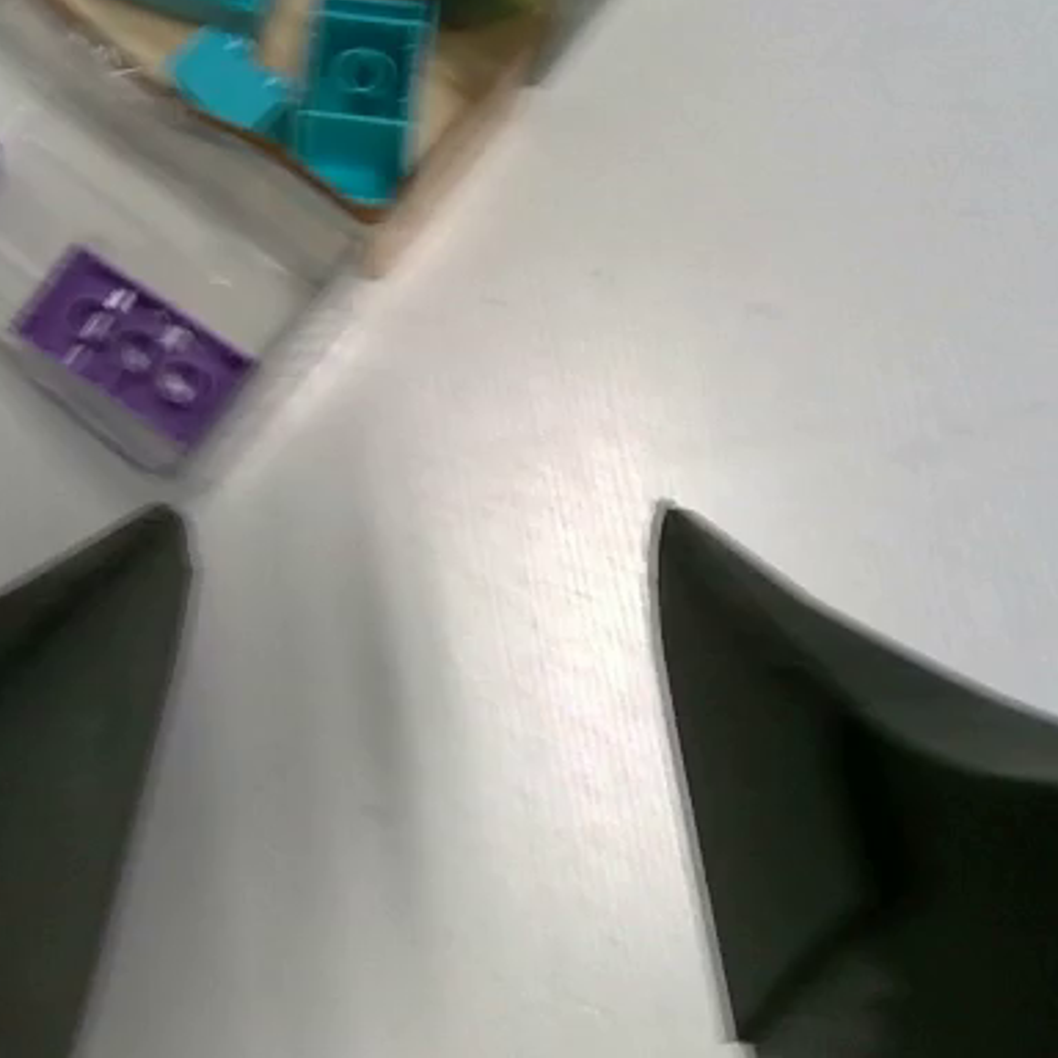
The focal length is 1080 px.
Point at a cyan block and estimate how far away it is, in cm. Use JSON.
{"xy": [221, 78], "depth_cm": 30.4}
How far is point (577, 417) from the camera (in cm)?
33.0
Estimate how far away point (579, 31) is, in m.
0.35
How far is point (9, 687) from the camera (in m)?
0.09
